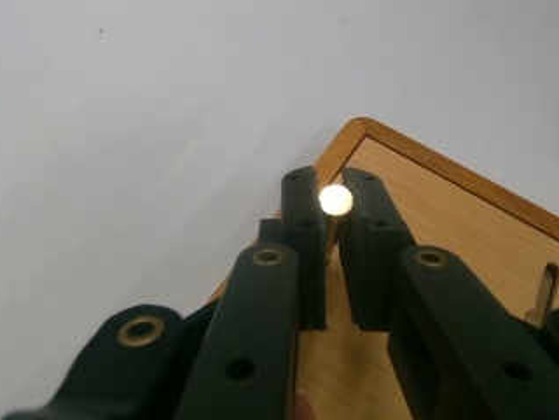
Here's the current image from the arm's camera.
What's the camera depth reading for the point at (140, 25)? Roughly is fine.
=> The depth is 8 inches.
Distance between the small brass peg at (336, 200) and the point at (289, 147) please
Roughly is fine.
=> 3 inches or so.
Do you think the point at (268, 60) or the point at (21, 354) is closer to the camera?
=> Going with the point at (21, 354).
For this image, determine the depth of the small brass peg at (336, 200). Roughly is fine.
=> It's 4 inches away.
So how far is the point at (268, 60) from the point at (20, 128)? Roughly is fine.
=> The distance is about 4 inches.
Of the point at (100, 254) and the point at (20, 128), which lies nearer to the camera?
=> The point at (100, 254) sits closer.
Is the point at (294, 308) more in the foreground than the point at (289, 147)? Reply YES or NO.
=> YES
how far apart the point at (294, 308) and the point at (140, 25)
Roughly is fine.
=> They're about 7 inches apart.
